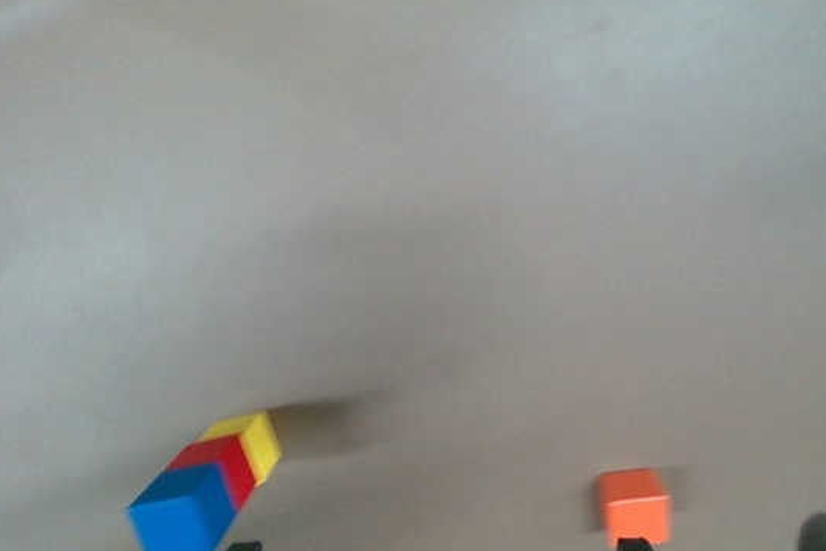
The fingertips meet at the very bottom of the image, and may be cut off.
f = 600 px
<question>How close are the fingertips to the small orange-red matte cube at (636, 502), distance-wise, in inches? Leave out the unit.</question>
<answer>16.0</answer>
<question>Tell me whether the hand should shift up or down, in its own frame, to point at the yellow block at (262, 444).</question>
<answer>down</answer>
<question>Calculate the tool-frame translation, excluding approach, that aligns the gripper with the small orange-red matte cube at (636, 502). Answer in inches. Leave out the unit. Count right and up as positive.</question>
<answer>6.0, -5.3</answer>
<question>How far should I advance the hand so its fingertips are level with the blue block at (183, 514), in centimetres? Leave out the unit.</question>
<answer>25.2</answer>
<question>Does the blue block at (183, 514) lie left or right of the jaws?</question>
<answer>left</answer>
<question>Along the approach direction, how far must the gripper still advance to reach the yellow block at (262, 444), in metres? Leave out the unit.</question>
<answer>0.368</answer>
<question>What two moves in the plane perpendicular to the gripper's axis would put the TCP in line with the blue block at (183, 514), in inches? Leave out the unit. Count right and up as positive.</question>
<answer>-7.8, -4.0</answer>
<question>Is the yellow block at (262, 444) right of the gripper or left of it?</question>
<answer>left</answer>
